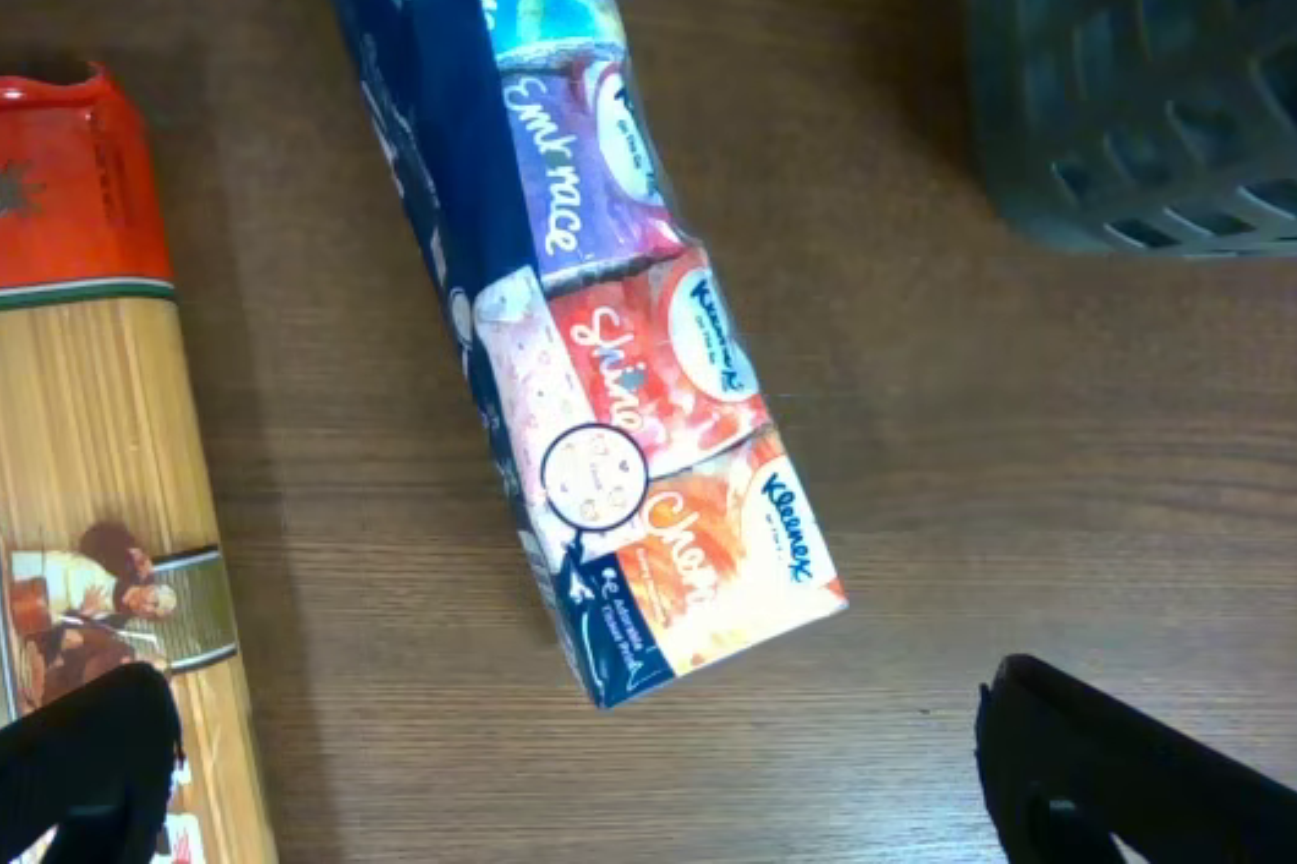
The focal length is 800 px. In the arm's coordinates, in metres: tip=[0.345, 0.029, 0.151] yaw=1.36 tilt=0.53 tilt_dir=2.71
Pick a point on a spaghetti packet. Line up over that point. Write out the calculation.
Spaghetti packet: pixel (33, 476)
Where the gripper would land: (538, 580)
Gap right in the image ≈ -0.132 m
Gap up in the image ≈ 0.026 m
Image right, in the arm's axes = (cos(yaw), sin(yaw)) = (cos(1.36), sin(1.36)) = (0.209, 0.978)
Image up, in the arm's axes = (-sin(yaw), cos(yaw)) = (-0.978, 0.209)
Move = gap right * image right + gap up * image up = -0.132 * (0.209, 0.978) + 0.026 * (-0.978, 0.209) = (-0.053, -0.124) m
Goal = tip + move = (0.345, 0.029) + (-0.053, -0.124) = (0.292, -0.095) m
Length of the move = sqrt((-0.053)^2 + (-0.124)^2) = 0.135 m
Already lined up (within 0.02 m)? 0.135 >= 0.02, so no
